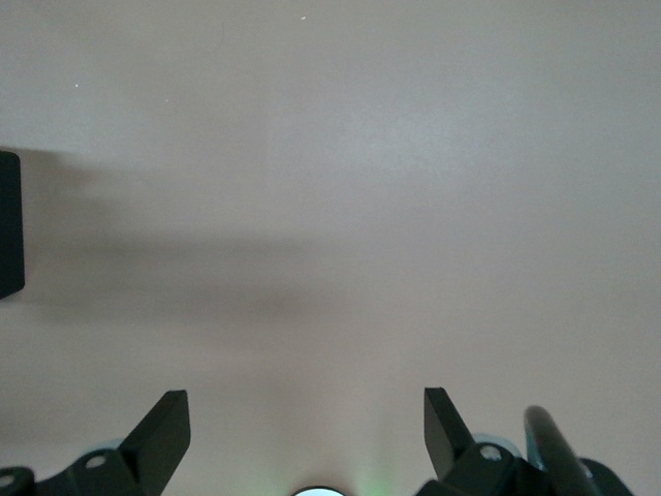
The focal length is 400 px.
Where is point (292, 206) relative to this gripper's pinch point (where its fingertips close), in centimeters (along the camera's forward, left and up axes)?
(47.3, 5.3, 12.9)

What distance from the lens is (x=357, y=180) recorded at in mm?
630

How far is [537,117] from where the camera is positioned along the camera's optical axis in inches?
24.05

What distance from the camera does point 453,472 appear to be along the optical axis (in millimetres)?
97

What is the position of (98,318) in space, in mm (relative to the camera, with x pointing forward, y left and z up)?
(673, 398, -117)

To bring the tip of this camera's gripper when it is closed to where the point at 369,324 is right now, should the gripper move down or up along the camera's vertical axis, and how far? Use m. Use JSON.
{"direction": "down", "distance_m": 0.066}

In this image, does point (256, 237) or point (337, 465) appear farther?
point (337, 465)

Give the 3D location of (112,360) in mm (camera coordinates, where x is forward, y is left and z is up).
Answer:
(685, 382, -191)

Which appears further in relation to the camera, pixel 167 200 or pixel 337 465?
pixel 337 465

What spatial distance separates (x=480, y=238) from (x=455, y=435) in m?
0.57

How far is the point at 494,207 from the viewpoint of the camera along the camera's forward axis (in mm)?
635

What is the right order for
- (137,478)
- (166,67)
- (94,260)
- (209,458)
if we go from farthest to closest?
(209,458)
(94,260)
(166,67)
(137,478)

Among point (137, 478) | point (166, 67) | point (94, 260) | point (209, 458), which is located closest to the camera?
point (137, 478)

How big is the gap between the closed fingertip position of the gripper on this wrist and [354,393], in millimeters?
563

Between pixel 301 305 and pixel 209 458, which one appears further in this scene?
pixel 209 458

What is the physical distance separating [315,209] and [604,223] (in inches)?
18.36

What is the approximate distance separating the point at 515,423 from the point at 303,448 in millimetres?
380

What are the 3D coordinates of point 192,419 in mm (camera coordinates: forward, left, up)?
(702, 248, -299)

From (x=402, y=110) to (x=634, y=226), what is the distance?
1.381 feet

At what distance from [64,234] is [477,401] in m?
0.75

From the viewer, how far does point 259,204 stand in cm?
63.7

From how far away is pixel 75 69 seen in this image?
0.60 m

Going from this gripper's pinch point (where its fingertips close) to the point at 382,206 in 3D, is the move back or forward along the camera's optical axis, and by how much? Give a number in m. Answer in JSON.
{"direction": "forward", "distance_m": 0.473}

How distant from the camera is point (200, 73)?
60.4cm

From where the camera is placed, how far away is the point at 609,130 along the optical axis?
0.61 m

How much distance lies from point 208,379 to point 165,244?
0.24 metres

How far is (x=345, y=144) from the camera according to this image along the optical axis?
620 millimetres
